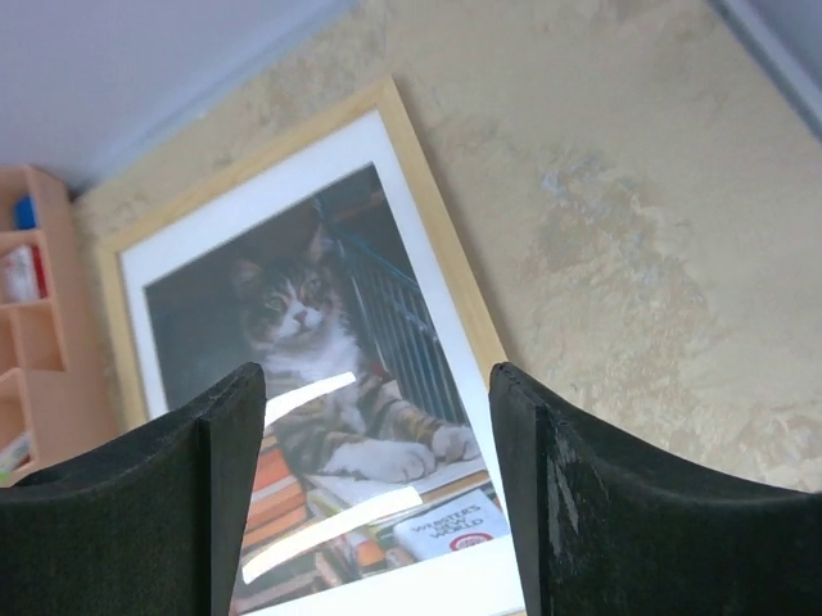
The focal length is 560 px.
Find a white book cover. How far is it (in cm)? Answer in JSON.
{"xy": [454, 520], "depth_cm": 39.3}
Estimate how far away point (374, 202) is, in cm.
46.3
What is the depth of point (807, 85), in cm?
37.1
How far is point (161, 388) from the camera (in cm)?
51.3
